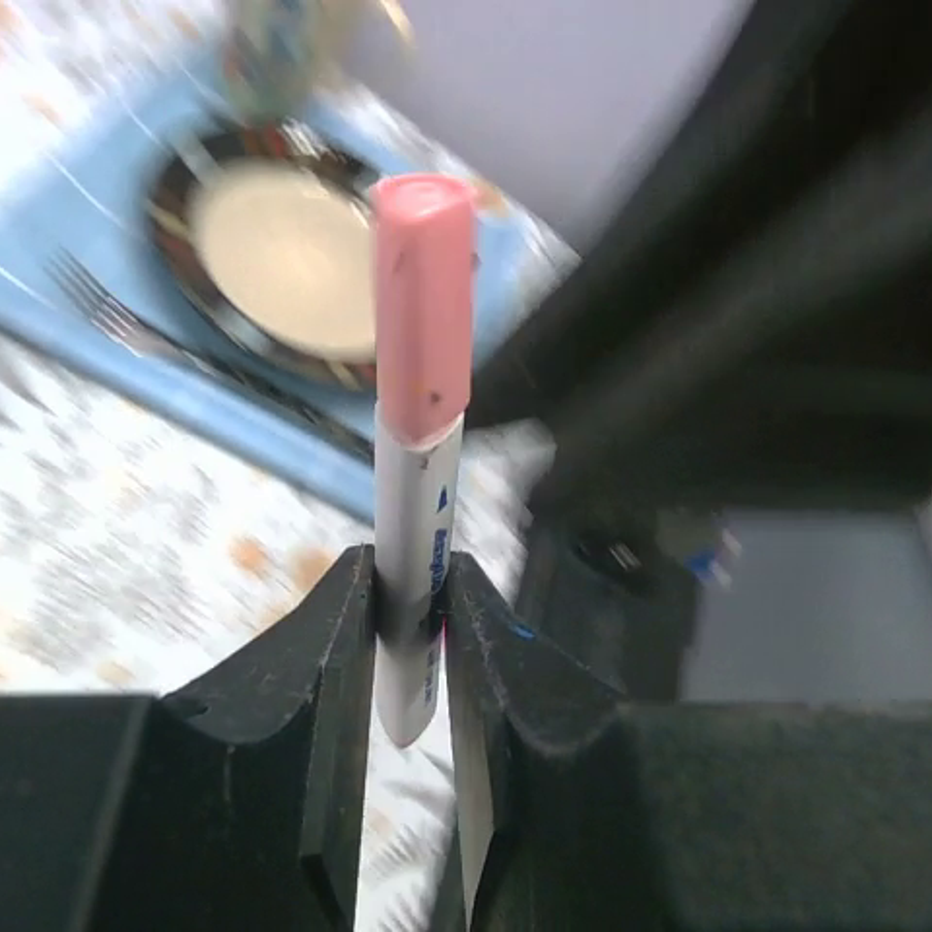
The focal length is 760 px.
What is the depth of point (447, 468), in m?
0.111
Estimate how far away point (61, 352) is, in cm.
39.1
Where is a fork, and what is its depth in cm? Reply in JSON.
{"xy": [84, 290], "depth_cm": 41.5}
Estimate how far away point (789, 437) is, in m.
0.114
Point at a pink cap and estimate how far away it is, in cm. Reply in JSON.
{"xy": [424, 212], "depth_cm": 8.5}
